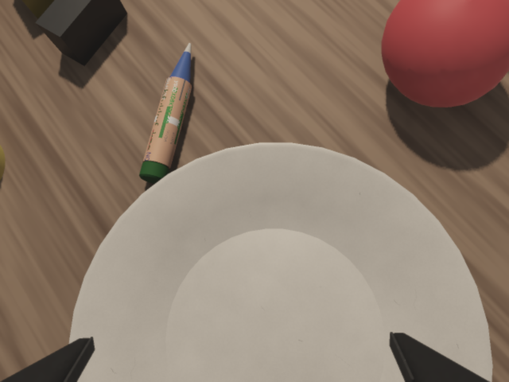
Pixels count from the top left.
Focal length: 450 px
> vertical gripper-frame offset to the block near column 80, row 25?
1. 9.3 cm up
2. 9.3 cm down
1.
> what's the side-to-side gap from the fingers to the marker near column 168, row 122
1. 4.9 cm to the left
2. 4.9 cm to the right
1.
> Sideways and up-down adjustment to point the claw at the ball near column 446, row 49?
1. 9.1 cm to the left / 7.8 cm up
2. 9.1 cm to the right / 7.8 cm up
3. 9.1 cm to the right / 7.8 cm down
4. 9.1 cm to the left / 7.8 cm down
2.
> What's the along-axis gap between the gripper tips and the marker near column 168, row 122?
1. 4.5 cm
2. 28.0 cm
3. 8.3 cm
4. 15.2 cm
4.
